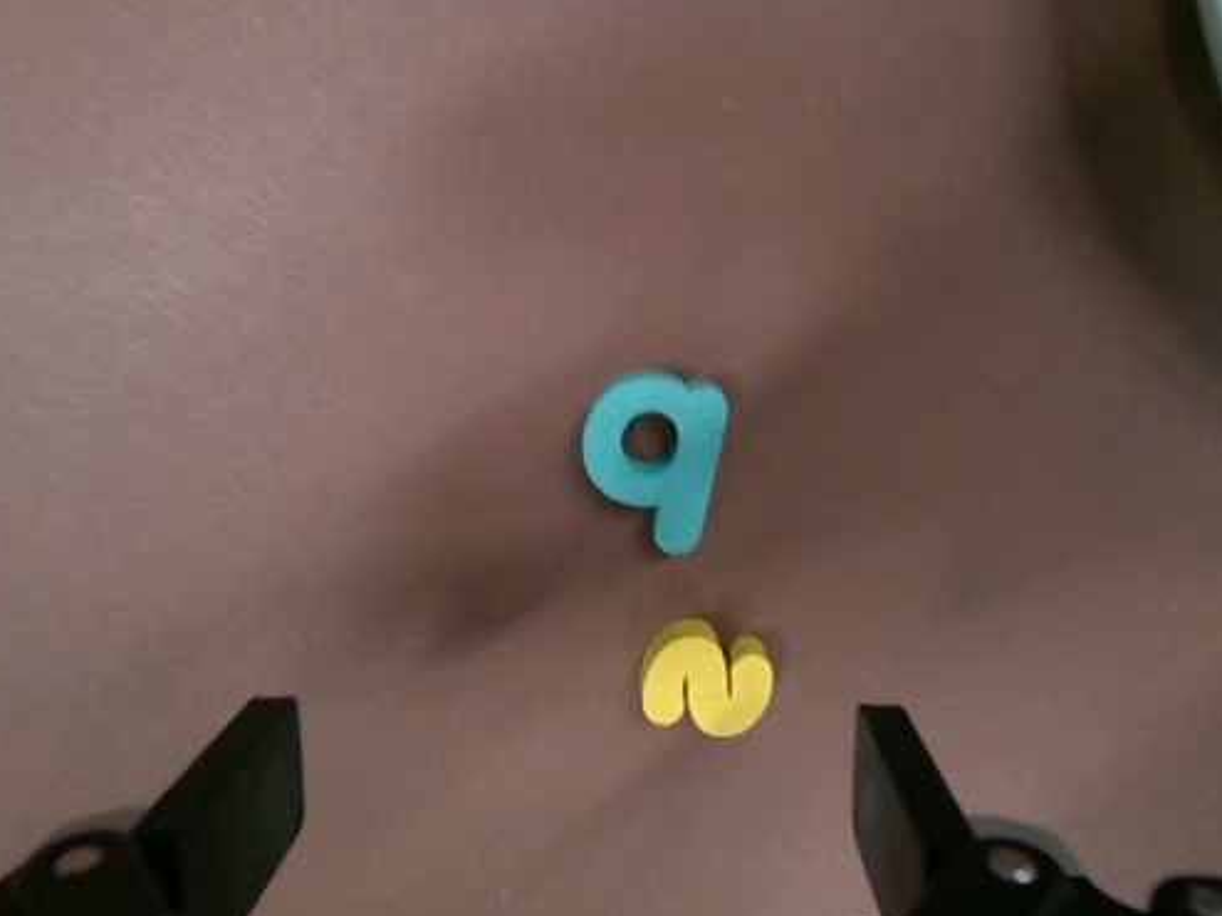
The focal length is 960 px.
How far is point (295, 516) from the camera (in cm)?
17.8
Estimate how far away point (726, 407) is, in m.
0.170
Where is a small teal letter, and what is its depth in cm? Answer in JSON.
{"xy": [674, 486], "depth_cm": 17.3}
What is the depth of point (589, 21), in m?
0.160
